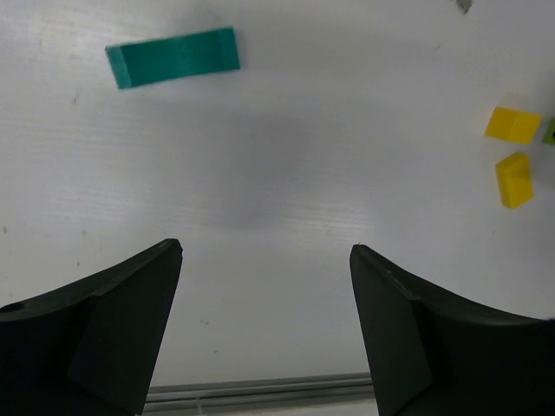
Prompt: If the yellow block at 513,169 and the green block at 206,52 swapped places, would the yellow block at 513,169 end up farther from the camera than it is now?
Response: No

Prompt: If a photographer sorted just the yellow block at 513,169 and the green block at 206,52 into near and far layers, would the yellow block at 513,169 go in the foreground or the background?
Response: The background

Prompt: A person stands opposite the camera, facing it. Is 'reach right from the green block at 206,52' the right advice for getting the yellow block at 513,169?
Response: No

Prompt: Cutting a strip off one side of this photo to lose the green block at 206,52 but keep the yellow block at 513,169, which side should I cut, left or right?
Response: Left

